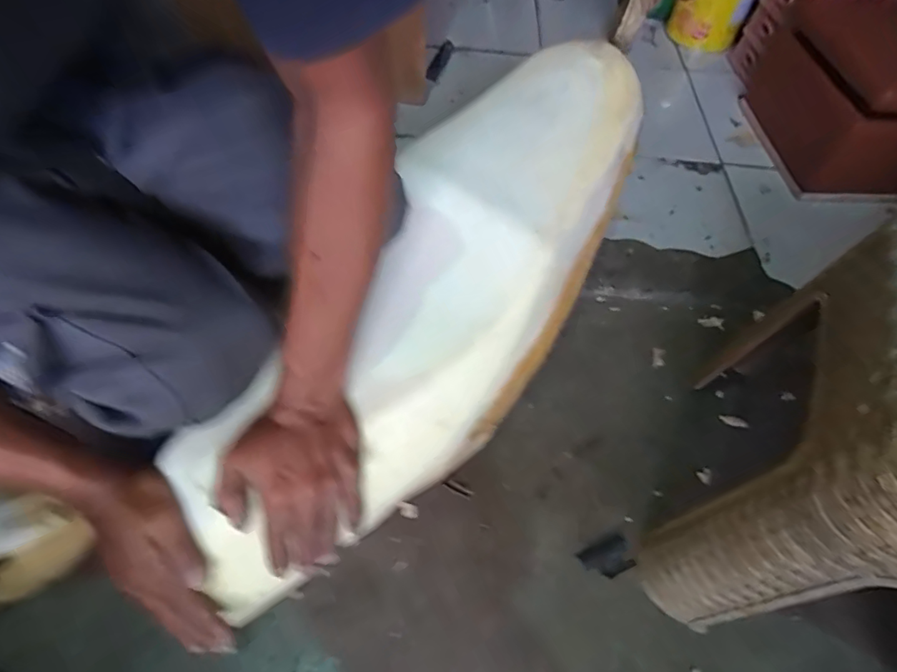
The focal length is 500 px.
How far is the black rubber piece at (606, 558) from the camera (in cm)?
51.0
